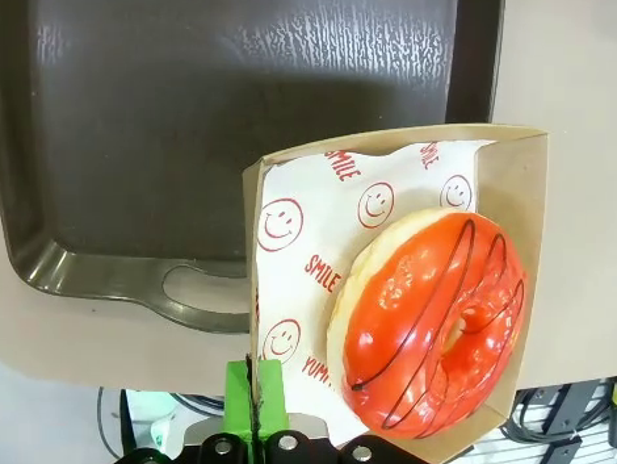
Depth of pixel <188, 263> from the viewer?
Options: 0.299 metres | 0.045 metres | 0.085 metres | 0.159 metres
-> 0.299 metres
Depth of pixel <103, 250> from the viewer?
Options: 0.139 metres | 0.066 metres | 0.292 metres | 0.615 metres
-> 0.292 metres
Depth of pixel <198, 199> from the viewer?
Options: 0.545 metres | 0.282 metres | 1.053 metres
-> 0.282 metres
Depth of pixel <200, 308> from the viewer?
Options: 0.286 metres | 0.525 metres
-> 0.286 metres
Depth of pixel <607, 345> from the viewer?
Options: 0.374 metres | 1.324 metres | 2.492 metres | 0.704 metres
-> 0.374 metres
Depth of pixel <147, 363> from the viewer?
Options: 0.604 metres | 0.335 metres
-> 0.335 metres
